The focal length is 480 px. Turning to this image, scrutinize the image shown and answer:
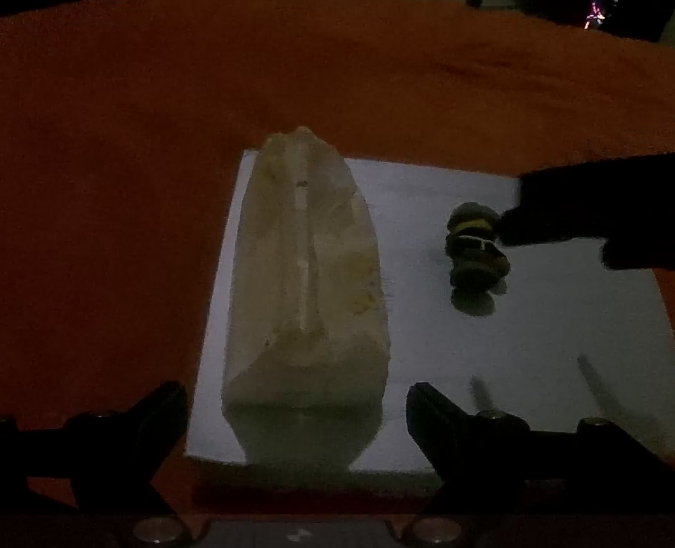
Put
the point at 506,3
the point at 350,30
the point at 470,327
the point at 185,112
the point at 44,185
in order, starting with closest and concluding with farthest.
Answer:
the point at 470,327, the point at 44,185, the point at 185,112, the point at 350,30, the point at 506,3

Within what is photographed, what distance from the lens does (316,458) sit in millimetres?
247

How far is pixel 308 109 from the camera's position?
1.537ft

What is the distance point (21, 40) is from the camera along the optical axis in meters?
0.525

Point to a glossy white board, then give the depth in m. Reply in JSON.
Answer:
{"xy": [588, 320], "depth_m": 0.314}

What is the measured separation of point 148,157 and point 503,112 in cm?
38.6

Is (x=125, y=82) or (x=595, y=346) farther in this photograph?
(x=125, y=82)

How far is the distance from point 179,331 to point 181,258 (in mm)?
64

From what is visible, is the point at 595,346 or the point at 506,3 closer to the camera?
the point at 595,346

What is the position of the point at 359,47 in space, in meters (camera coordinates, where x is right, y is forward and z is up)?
(0.031, 0.544, 0.284)

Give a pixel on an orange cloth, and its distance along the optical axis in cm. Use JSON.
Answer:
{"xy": [16, 219], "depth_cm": 35.6}

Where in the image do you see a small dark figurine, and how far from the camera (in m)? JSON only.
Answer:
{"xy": [474, 252], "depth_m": 0.316}

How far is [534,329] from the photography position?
0.306 meters

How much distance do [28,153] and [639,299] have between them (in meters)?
0.589

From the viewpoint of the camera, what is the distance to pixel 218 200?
1.273 feet

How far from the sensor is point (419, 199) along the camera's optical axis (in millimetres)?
358

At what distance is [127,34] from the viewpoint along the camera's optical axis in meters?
0.535

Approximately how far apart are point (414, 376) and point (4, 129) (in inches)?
19.61

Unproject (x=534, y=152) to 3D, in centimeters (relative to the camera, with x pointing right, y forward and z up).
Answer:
(21.3, 46.5, 12.9)

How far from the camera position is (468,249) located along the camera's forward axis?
1.047 feet
